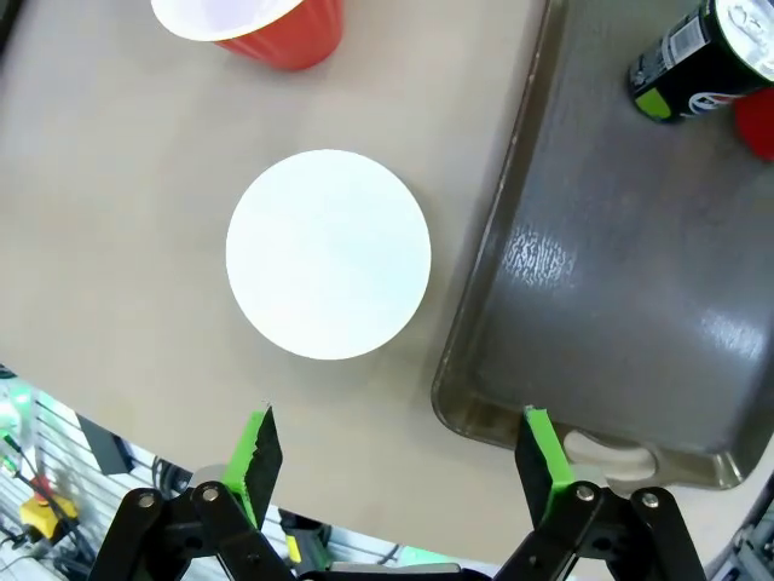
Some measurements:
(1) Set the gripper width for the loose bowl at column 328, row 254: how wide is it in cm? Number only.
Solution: 11
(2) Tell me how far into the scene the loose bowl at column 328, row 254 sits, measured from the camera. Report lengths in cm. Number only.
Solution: 23
